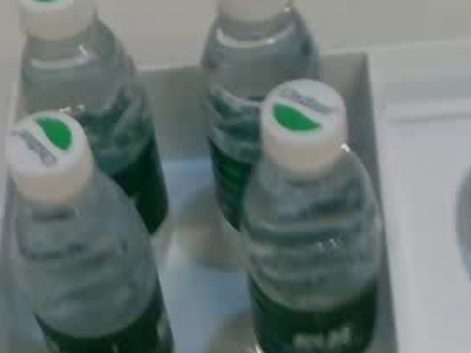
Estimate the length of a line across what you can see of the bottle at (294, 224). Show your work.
Physical span ≈ 5.6 cm
Edges: (241, 224), (377, 224)
Span in pixels = 377 − 241 = 136 px
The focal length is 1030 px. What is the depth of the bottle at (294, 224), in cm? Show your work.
Distance from the camera = focal length × physical span / span in pixels = 1030 × 5.6 / 136 = 42.4 cm
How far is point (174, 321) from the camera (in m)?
0.562
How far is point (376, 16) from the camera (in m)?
0.666
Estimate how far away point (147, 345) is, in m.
0.476
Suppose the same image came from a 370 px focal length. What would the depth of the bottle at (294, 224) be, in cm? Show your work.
Distance from the camera = focal length × physical span / span in pixels = 370 × 5.6 / 136 = 15.2 cm
